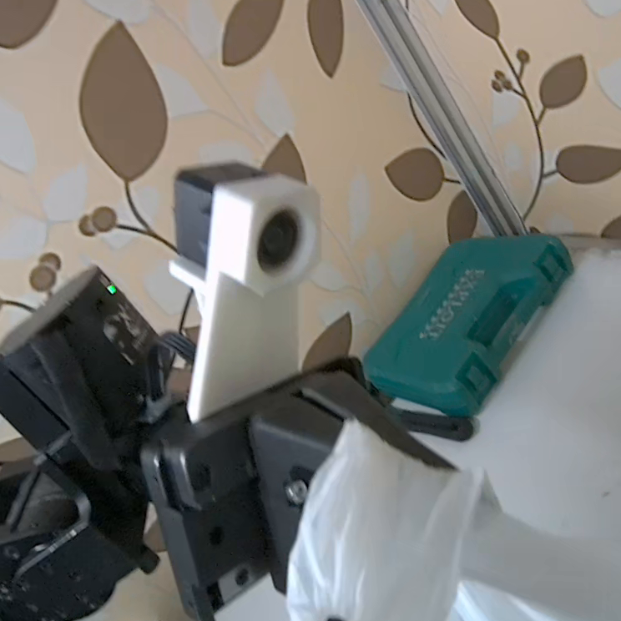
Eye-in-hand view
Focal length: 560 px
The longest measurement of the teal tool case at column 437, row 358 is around 9.6 inches.
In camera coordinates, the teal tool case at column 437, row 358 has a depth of 26.2 inches.
